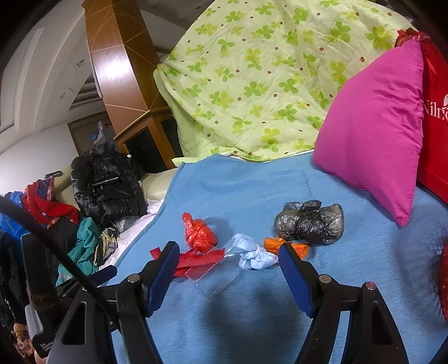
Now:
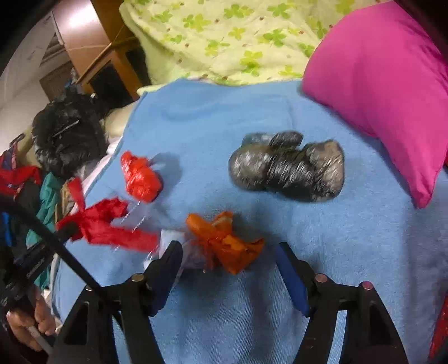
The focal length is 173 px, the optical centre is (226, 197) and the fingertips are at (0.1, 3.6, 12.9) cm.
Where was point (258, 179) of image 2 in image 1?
[291, 231]
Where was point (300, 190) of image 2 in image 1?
[316, 236]
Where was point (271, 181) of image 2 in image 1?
[299, 232]
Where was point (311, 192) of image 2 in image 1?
[322, 236]
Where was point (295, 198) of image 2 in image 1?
[313, 241]
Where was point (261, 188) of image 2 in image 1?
[293, 236]
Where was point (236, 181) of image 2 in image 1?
[278, 232]
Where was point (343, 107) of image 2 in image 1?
[342, 173]
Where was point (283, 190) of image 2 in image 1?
[306, 237]
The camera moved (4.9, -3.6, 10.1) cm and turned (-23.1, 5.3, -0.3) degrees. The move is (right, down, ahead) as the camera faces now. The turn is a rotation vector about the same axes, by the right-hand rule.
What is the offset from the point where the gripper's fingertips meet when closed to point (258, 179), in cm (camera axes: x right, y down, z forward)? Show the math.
In image 1: (291, 231)
Lens distortion: too large to triangulate
Estimated depth ≈ 15.8 cm
Right of the camera = (x − centre x) × depth ÷ focal length = (258 − 226) × 15.8 ÷ 173 = 2.9 cm
Down from the camera = (y − centre y) × depth ÷ focal length = (179 − 197) × 15.8 ÷ 173 = -1.6 cm
Offset = (right, down, depth) − fingertips = (2.9, -1.6, 15.8) − (0.1, 3.6, 12.9) = (2.8, -5.2, 2.9) cm
Is that point where the fingertips would close? no
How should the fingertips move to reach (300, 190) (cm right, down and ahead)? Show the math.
In image 1: (316, 236)
Lens distortion: too large to triangulate
Estimated depth ≈ 14.2 cm
Right of the camera ≈ 6.5 cm
Down from the camera ≈ -0.6 cm
Offset = (right, down, depth) − fingertips = (6.5, -0.6, 14.2) − (0.1, 3.6, 12.9) = (6.4, -4.2, 1.3) cm
Is that point where the fingertips would close? no
